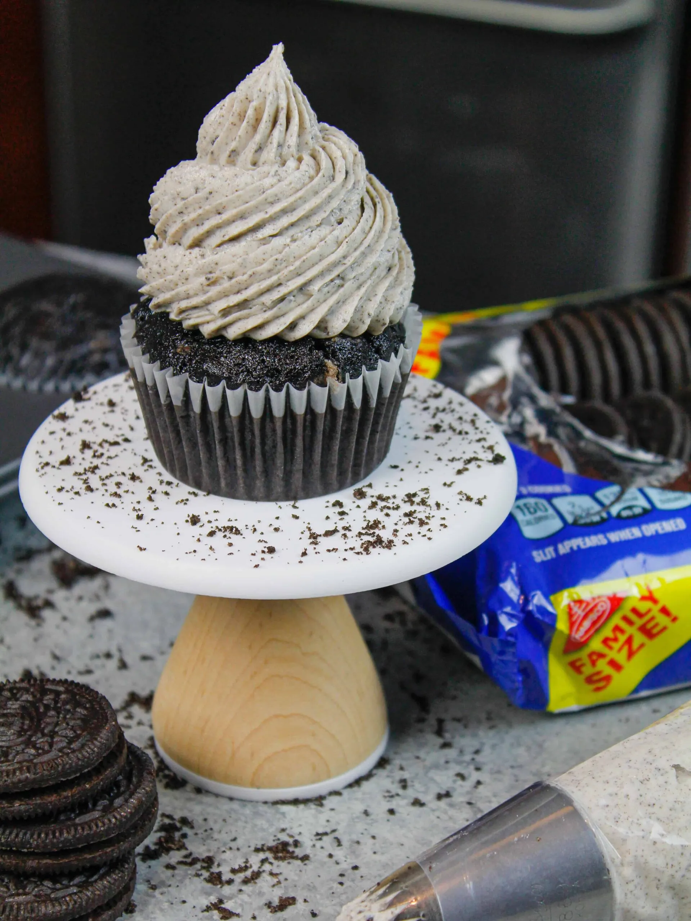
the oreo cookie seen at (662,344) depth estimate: 599 mm
